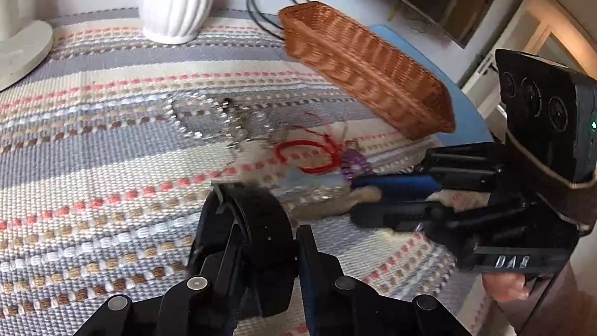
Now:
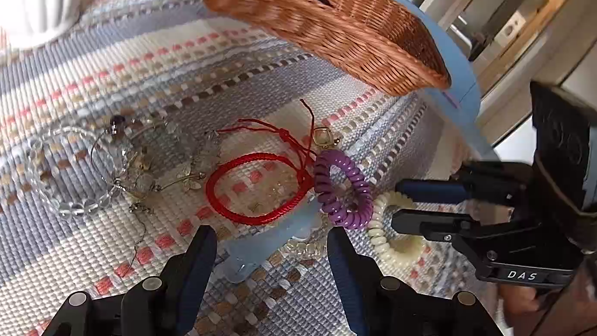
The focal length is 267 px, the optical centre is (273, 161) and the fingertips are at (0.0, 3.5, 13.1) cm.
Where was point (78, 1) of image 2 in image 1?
[200, 24]
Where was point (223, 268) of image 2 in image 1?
[277, 191]
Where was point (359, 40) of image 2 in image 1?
[389, 91]
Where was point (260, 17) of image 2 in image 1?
[322, 67]
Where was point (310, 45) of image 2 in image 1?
[355, 92]
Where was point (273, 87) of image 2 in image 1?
[325, 112]
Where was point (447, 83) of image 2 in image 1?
[451, 128]
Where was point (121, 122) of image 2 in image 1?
[229, 103]
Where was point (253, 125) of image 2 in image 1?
[308, 128]
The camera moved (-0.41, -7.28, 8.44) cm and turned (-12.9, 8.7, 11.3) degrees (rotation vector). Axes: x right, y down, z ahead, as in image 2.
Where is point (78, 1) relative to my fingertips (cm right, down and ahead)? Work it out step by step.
Same point in image 1: (200, 24)
Lens distortion: too large to triangulate
Estimated depth: about 15.3 cm
Right of the camera: about -16.9 cm
Down from the camera: about -13.9 cm
From the fingertips = (right, down, depth) - fingertips = (-16.9, -13.9, 15.3) - (0.0, 3.5, 13.1) = (-16.9, -17.4, 2.2) cm
Would closing now pinch that exact spot? no
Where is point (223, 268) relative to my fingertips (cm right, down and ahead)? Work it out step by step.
Same point in image 1: (277, 191)
Lens distortion: small
Without the rotation = (277, 191) rotated by (12.9, -8.7, -11.3) degrees = (236, 134)
Shift in y = 134 - 268 = -134 px
Pixels from centre = 134 - 161 = -27 px
Depth = (focal length * move down - pixels from centre * move ahead) / shift = (267 * (-7.28) - (-27) * 8.44) / (-134) = (-1943.76 - (-227.88)) / (-134) = -1715.88 / (-134) = 12.8 cm
Right of the camera: about -2.6 cm
Down from the camera: about 5.5 cm
From the fingertips = (right, down, depth) - fingertips = (-2.6, 5.5, 12.8) - (0.0, 3.5, 13.1) = (-2.6, 2.0, -0.3) cm
Would closing now pinch that exact spot? no
